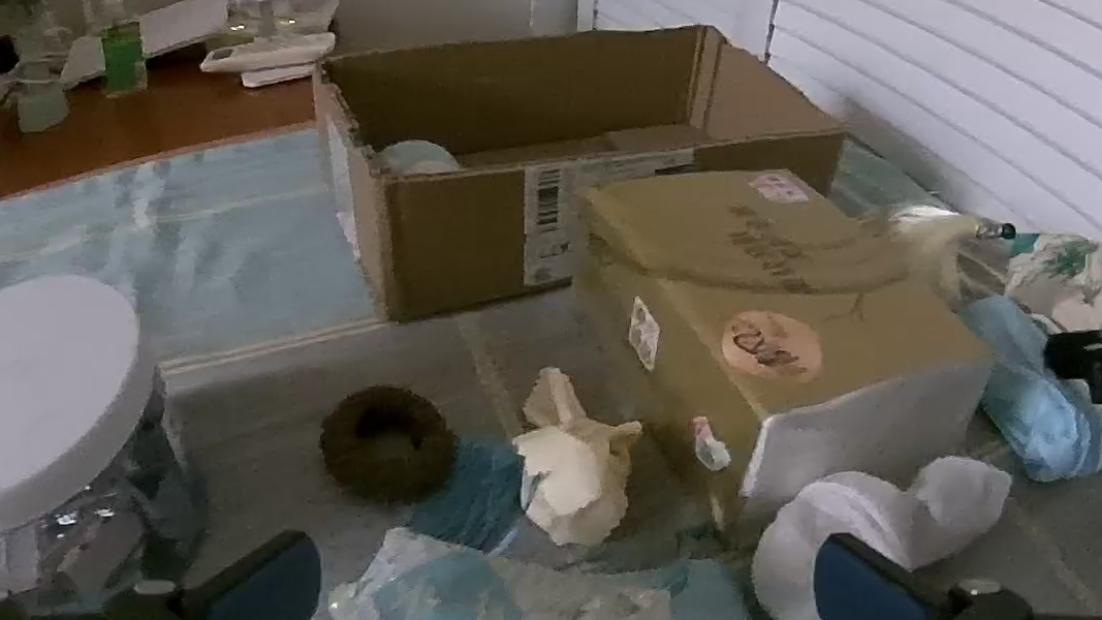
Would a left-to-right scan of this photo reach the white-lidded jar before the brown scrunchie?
yes
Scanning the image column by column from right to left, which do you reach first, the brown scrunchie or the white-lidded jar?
the brown scrunchie
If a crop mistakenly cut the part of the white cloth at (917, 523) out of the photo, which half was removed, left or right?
right
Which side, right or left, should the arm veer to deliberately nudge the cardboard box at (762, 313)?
right
